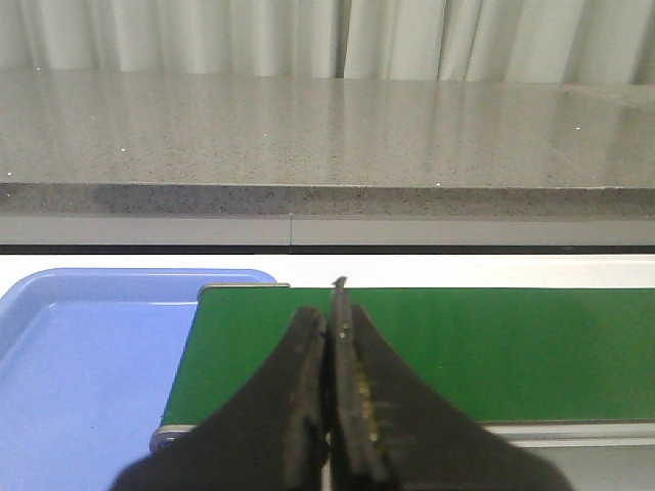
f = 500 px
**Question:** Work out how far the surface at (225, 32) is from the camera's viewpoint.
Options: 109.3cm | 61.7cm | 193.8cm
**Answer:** 109.3cm

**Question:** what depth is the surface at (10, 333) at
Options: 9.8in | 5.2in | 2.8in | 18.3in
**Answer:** 18.3in

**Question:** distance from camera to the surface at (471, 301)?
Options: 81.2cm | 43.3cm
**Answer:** 43.3cm

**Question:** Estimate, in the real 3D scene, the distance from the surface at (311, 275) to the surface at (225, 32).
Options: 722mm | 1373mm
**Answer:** 722mm

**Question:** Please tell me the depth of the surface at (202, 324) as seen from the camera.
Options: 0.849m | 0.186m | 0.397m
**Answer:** 0.397m

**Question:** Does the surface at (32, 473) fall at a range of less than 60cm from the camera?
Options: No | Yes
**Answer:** Yes

